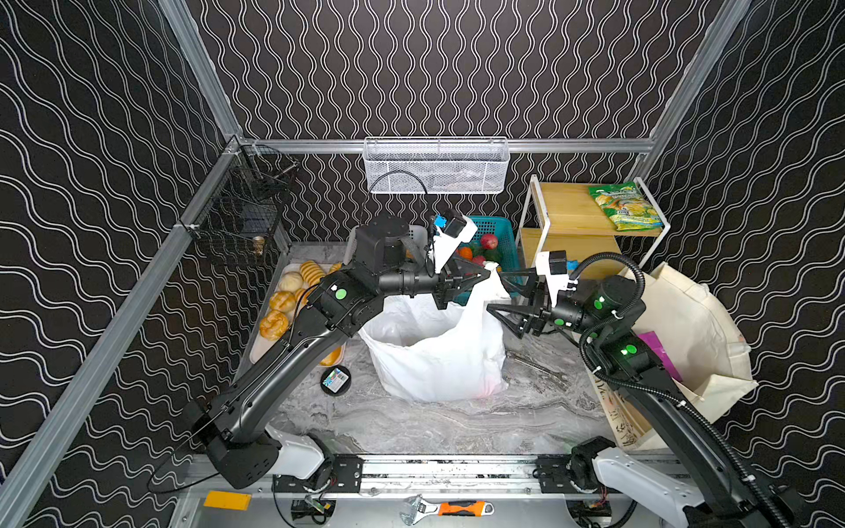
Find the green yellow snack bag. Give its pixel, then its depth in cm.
(628, 210), 80.1 cm
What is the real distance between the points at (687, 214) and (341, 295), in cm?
89.6
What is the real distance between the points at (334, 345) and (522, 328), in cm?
30.6
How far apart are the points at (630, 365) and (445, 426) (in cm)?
48.9
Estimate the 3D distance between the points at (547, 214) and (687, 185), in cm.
38.4
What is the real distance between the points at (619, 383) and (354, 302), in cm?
42.1
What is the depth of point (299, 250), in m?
1.233
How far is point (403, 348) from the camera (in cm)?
69.0
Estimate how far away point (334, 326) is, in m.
0.424
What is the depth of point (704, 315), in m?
0.762
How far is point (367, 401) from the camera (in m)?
0.871
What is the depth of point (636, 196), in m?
0.831
